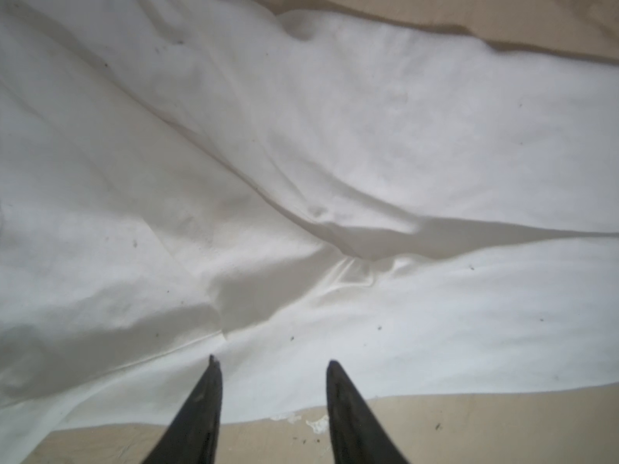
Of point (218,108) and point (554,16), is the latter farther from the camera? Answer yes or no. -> yes
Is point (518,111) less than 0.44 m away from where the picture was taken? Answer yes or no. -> yes
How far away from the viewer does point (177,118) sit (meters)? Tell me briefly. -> The range from the camera to point (177,118) is 0.126 m.
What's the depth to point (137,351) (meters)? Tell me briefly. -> Point (137,351) has a depth from the camera of 0.149 m.
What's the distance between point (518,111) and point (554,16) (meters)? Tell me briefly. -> distance from point (518,111) to point (554,16) is roughly 0.052 m
